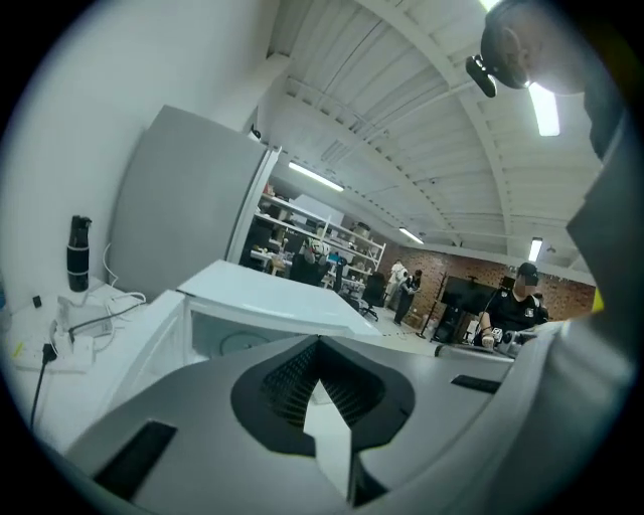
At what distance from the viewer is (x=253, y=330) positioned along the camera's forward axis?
47.8 centimetres

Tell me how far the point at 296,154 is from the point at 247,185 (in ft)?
9.79

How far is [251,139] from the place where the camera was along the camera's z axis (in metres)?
0.48

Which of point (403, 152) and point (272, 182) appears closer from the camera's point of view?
point (403, 152)

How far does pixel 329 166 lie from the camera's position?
2908 millimetres

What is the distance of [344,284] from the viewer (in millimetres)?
3255

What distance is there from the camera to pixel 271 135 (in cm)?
233.8

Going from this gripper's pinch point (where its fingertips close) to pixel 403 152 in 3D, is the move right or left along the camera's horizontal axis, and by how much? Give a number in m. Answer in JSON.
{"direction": "right", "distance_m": 1.167}

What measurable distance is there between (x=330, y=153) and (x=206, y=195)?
2.68 metres

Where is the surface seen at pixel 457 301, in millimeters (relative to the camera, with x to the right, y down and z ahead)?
(3146, 1011, 2759)

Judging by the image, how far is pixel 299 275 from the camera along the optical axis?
1.90 metres

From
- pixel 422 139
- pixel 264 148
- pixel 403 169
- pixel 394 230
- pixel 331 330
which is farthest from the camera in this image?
pixel 394 230

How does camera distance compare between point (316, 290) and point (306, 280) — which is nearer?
point (316, 290)

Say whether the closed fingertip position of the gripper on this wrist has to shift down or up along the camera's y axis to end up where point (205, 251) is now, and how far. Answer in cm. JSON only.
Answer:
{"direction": "up", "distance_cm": 7.6}

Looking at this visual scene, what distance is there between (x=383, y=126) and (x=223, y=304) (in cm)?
233.3

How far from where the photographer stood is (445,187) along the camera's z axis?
2.03 meters

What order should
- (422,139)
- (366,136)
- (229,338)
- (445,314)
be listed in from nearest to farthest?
1. (229,338)
2. (422,139)
3. (366,136)
4. (445,314)

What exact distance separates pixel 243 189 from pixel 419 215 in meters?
4.13

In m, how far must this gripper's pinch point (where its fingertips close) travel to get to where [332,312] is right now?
0.29

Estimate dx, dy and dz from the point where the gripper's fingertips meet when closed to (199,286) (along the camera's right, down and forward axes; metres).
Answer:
(-0.240, 0.001, 0.132)

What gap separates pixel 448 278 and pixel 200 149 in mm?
4518

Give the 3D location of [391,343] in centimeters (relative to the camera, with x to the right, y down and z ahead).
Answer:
(128.1, 156.7, 240.9)

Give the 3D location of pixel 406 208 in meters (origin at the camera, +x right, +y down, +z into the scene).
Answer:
(2.107, -1.230, 3.413)

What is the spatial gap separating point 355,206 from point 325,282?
8.564ft

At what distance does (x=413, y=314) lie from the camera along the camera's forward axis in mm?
3949

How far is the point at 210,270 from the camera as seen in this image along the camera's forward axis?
1.110 feet

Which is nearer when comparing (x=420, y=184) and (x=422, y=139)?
(x=422, y=139)
